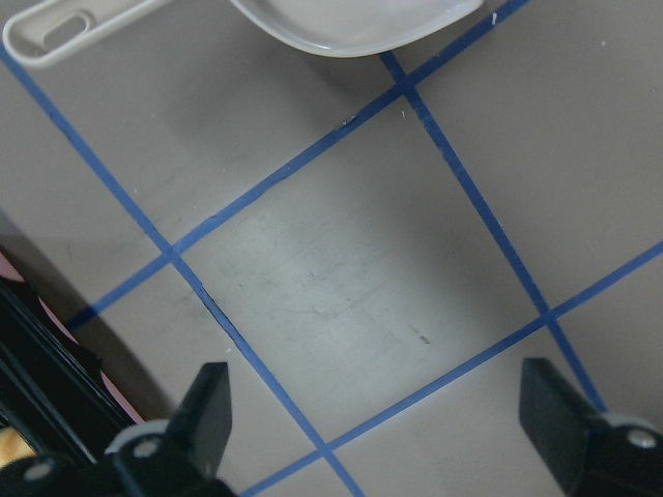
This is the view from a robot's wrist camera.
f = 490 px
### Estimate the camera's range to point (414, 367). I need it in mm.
approx. 441 millimetres

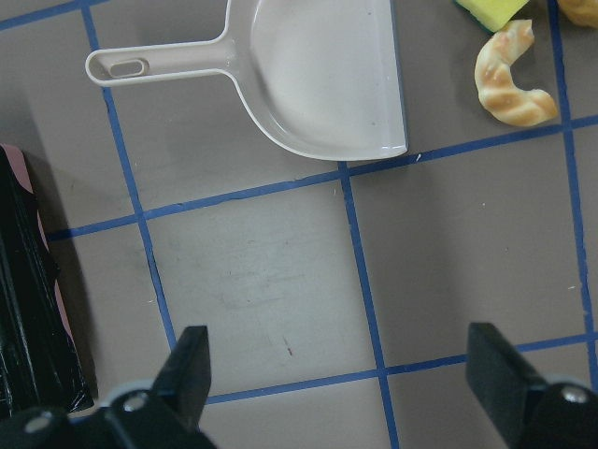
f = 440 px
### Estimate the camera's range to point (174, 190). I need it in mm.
approx. 493 millimetres

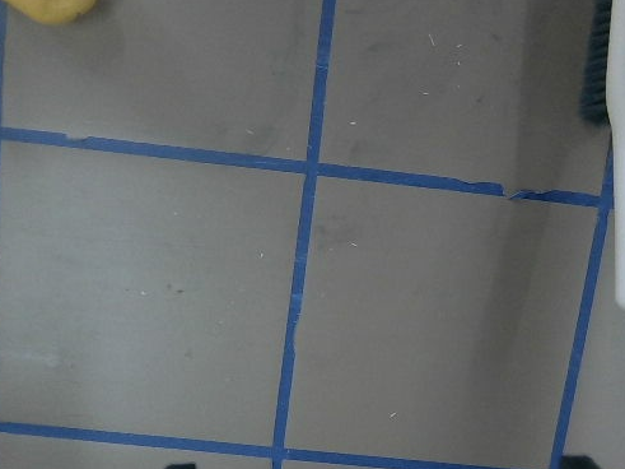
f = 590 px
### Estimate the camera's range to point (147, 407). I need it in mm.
approx. 485 millimetres

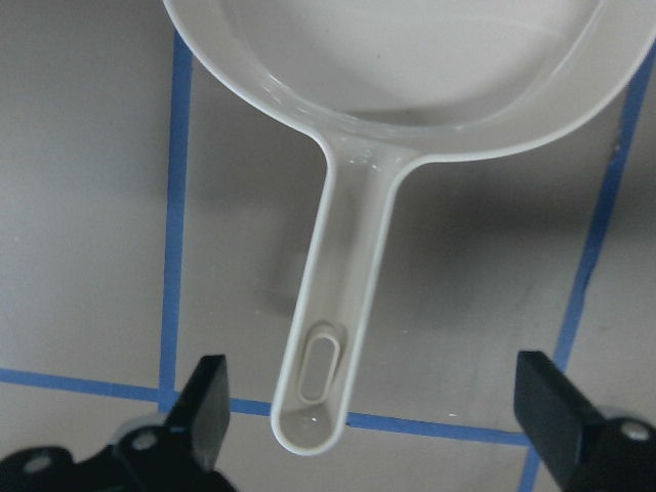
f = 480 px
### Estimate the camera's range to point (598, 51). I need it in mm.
approx. 237 millimetres

